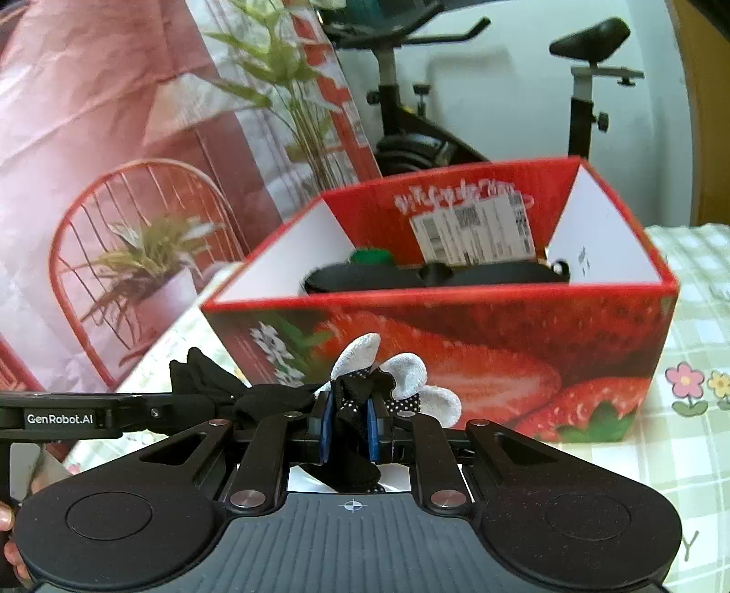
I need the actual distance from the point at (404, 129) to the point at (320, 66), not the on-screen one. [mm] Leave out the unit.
340

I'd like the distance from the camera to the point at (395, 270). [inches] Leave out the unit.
11.9

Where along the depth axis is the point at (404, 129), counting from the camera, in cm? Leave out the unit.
95.5

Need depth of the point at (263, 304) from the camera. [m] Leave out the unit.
0.210

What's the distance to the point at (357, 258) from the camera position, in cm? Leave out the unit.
37.7

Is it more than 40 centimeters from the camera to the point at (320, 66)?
yes

